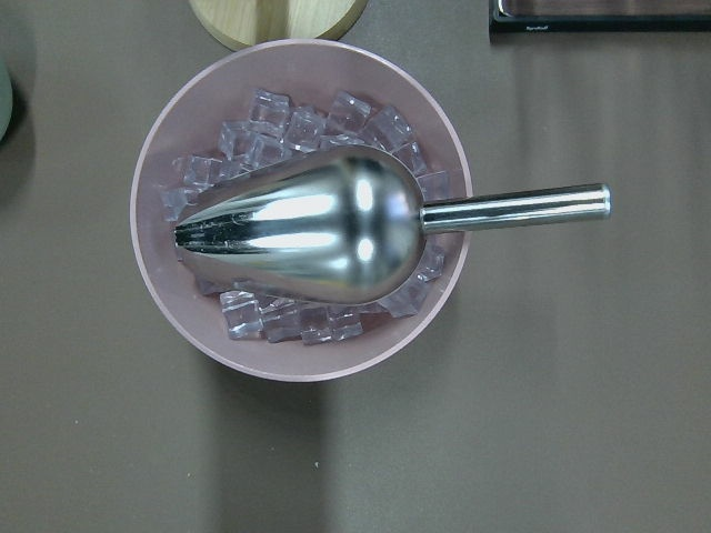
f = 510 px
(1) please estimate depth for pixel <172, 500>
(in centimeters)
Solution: 39.1
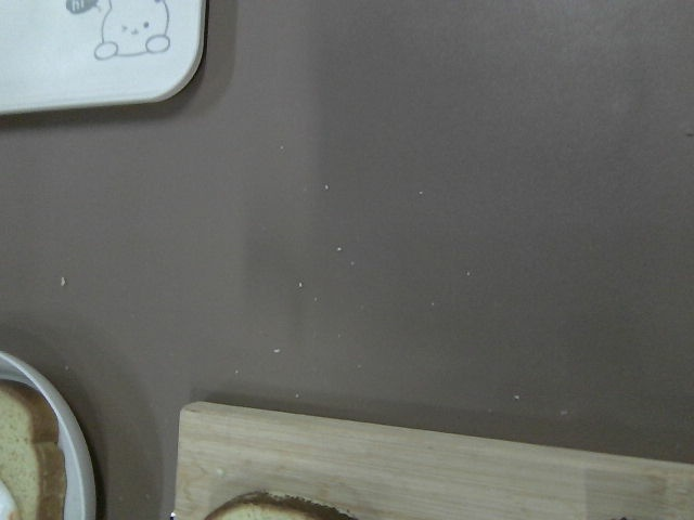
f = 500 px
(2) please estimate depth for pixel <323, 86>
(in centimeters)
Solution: 29.4
